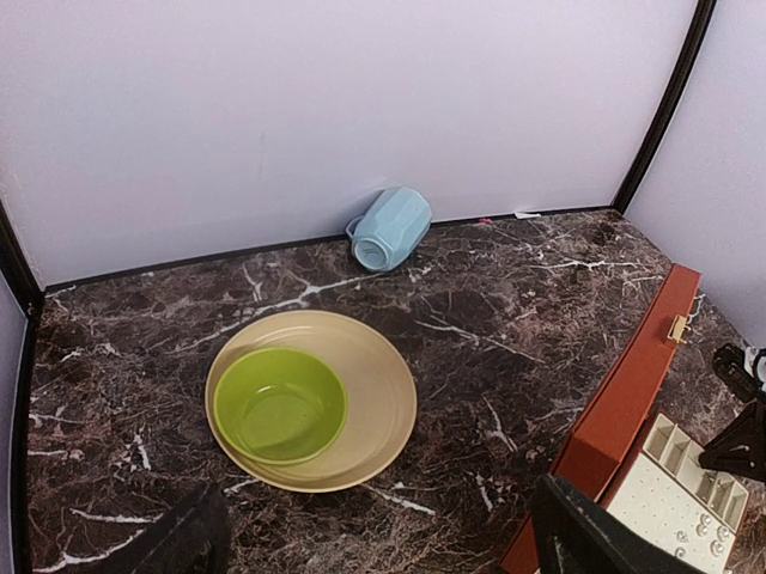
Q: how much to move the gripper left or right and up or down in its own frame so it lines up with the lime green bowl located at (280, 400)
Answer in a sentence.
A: To line the gripper up with the lime green bowl located at (280, 400) in its own frame, it should move 90 mm to the left and 156 mm down.
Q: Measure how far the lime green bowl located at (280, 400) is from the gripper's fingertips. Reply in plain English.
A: Distance from the fingertips to the lime green bowl: 292 mm.
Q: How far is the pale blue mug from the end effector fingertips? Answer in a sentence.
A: The gap between the jaw tips and the pale blue mug is about 423 mm.
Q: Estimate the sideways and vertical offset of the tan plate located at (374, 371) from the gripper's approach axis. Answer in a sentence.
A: In the end effector's frame, pointing the fingers straight at the tan plate located at (374, 371) calls for a shift of 3 mm to the left and 159 mm down.
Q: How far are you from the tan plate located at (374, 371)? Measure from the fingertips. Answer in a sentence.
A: Right now, the tan plate is 325 mm from the gripper tips.
